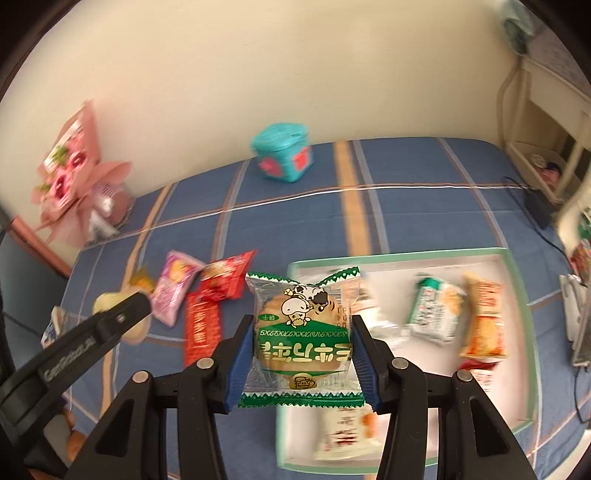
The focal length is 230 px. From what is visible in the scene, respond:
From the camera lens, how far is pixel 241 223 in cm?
35.9

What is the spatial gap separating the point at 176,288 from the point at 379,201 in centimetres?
32.7

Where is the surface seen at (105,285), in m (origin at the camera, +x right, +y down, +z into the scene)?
(-0.441, 0.059, 0.375)

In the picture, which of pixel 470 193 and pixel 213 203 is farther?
pixel 213 203

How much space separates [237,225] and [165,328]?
0.203m

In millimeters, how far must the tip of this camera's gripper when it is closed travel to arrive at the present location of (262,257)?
197

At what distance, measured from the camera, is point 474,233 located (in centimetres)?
26.1

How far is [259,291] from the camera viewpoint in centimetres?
12.3

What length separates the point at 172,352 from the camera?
269 millimetres

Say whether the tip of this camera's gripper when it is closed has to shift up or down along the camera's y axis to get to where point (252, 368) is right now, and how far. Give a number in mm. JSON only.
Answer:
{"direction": "down", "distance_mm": 20}

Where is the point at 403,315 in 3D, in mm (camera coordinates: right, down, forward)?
(118, 63, 234)

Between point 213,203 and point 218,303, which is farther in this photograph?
point 213,203

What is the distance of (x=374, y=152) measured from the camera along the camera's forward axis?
0.390 m

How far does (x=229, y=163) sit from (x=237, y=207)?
20.3 cm

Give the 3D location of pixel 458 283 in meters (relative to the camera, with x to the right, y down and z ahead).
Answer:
(0.199, 0.029, 0.234)

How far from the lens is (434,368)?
19.4 cm

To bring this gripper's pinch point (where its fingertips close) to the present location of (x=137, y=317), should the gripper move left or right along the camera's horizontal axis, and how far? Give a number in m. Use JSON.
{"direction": "left", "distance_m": 0.113}

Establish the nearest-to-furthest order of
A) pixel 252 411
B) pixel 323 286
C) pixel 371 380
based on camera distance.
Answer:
pixel 371 380
pixel 323 286
pixel 252 411

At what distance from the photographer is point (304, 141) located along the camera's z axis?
0.351 meters

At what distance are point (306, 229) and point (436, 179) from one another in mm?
247

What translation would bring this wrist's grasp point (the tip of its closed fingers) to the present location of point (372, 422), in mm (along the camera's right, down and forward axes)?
(69, 118, 38)

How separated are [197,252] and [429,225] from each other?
362mm

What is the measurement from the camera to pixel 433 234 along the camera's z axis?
0.902 feet

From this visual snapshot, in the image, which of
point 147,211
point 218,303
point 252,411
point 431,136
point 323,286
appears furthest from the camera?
point 147,211

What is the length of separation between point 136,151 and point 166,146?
0.106m

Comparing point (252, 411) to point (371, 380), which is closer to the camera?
point (371, 380)

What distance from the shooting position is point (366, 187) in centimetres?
33.9
